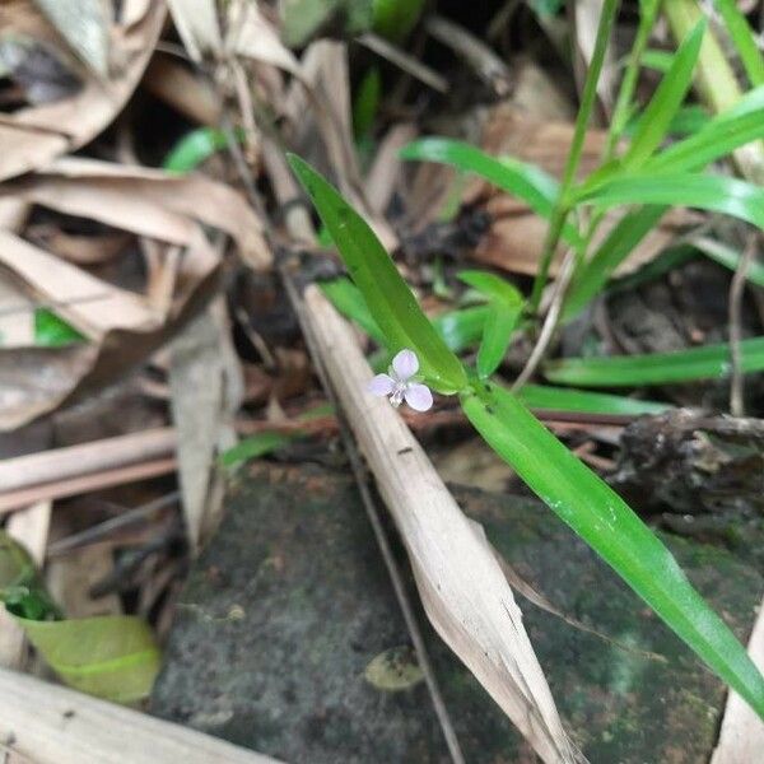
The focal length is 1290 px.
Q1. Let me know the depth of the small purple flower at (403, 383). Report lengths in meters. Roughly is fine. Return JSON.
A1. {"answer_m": 0.24}

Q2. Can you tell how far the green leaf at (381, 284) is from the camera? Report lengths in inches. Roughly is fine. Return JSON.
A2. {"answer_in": 9}

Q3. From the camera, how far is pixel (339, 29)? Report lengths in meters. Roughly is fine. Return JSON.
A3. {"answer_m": 0.34}

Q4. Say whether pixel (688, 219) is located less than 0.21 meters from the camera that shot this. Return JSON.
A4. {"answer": false}

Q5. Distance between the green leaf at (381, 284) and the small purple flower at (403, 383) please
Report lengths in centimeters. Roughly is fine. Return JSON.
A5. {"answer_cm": 2}

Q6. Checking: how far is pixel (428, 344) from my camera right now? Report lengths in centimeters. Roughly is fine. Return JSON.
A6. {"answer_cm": 25}

